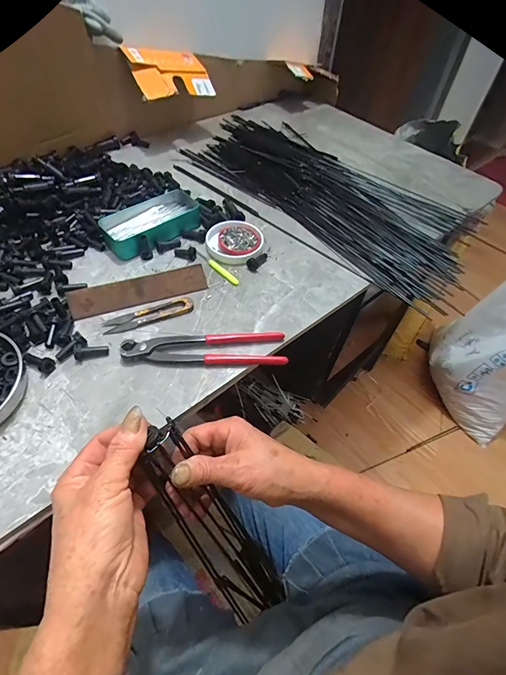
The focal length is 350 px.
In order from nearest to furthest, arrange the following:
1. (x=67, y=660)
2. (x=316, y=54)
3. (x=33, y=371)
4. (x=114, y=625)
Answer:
(x=67, y=660) → (x=114, y=625) → (x=33, y=371) → (x=316, y=54)

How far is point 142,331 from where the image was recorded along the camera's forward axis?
1.493 feet

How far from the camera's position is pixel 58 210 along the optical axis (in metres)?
0.579

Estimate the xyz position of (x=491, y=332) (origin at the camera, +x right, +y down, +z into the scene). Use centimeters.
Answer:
(77.9, -1.5, 114.5)

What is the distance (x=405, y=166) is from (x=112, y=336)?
72.9 cm

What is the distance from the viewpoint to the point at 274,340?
45.5 cm

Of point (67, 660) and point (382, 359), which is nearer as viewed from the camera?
point (67, 660)

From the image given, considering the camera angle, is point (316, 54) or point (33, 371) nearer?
point (33, 371)

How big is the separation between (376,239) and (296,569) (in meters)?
0.524

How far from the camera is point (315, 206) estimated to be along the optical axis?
65.2 cm

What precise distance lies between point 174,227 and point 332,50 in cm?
92.5

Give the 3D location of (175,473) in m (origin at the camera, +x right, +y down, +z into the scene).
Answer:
(-0.063, 0.110, 0.284)

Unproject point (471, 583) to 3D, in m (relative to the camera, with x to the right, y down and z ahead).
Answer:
(0.183, 0.206, 0.294)

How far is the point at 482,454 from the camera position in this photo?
4.151 feet

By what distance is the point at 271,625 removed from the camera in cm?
44.4

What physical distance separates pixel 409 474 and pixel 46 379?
117.1 cm

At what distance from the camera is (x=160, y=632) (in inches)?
17.08

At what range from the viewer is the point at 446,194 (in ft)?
2.331

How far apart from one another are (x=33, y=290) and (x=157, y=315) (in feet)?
0.592

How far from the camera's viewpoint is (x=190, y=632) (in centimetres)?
43.1

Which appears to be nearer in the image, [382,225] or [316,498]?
[316,498]

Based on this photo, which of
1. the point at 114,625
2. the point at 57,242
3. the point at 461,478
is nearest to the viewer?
the point at 114,625

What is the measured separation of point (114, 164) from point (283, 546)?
0.743 metres
